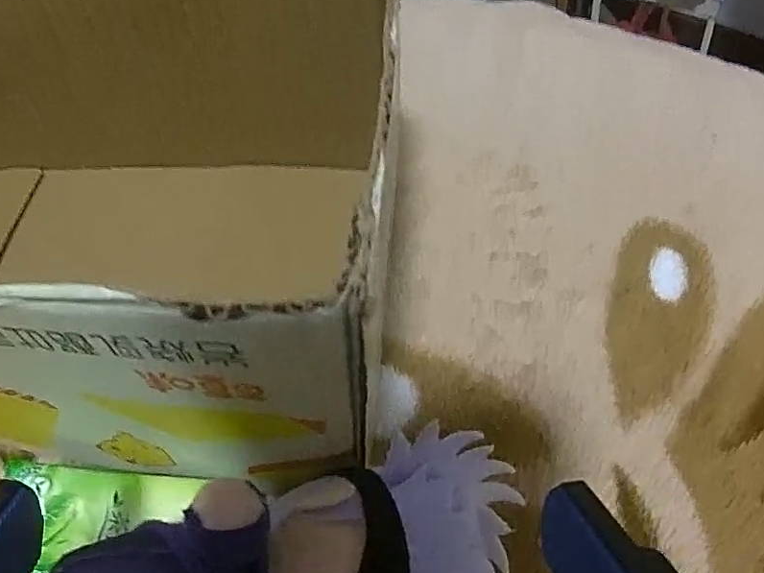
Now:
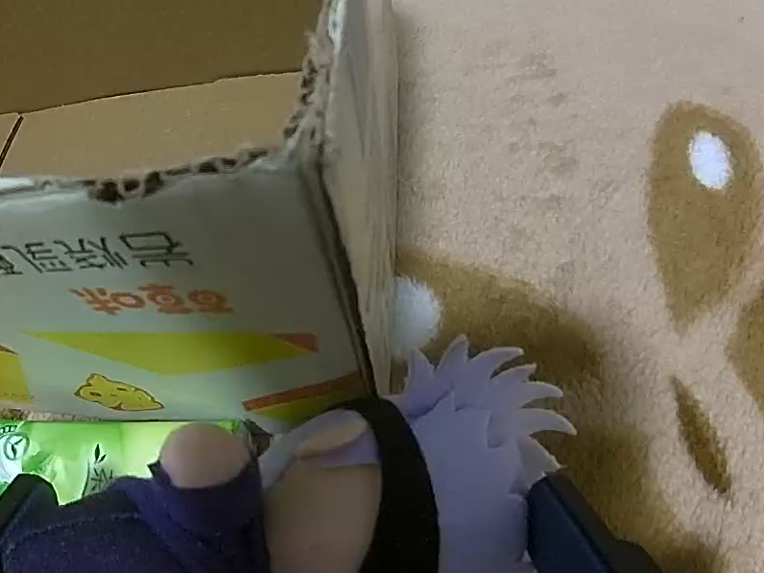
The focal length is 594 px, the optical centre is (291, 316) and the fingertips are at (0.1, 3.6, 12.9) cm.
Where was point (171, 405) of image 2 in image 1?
[183, 463]
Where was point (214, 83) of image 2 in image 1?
[230, 169]
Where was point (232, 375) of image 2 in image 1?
[246, 445]
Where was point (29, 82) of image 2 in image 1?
[56, 142]
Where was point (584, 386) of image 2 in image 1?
[538, 469]
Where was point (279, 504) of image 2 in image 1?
[280, 548]
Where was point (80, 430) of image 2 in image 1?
[101, 477]
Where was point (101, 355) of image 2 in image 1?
[136, 419]
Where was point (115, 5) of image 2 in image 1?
[151, 88]
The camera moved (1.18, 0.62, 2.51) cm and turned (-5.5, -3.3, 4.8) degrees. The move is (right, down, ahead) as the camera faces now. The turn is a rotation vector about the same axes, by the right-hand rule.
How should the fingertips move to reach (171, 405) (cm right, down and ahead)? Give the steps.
Same point in image 1: (183, 463)
Lens distortion: small
With the camera's turn undone = (183, 463) rotated by (5.5, 3.3, -4.8) degrees = (230, 410)
Shift in x = 230 − 171 = 59 px
Pixels from centre = 230 − 291 = -61 px
Depth = (focal length × move right − pixels from centre × move ahead) / shift = (594 × 1.18 − (-61) × 2.51) / 59 = (700.92 − (-153.11)) / 59 = 854.03 / 59 = 14.5 cm
Right of the camera = (x − centre x) × depth / focal length = (171 − 291) × 14.5 / 594 = -2.9 cm
Down from the camera = (y − centre y) × depth / focal length = (405 − 316) × 14.5 / 594 = 2.2 cm
From the fingertips = (right, down, depth) − fingertips = (-2.9, 2.2, 14.5) − (0.1, 3.6, 12.9) = (-3.0, -1.4, 1.6) cm
Between the fingers? no
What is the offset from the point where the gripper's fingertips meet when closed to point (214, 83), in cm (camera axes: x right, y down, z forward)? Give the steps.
Same point in image 1: (230, 169)
Lens distortion: too large to triangulate
Depth ≈ 22.6 cm
Right of the camera ≈ -3.1 cm
Down from the camera ≈ -9.4 cm
From the fingertips = (right, down, depth) − fingertips = (-3.1, -9.4, 22.6) − (0.1, 3.6, 12.9) = (-3.2, -13.0, 9.7) cm
Between the fingers? no
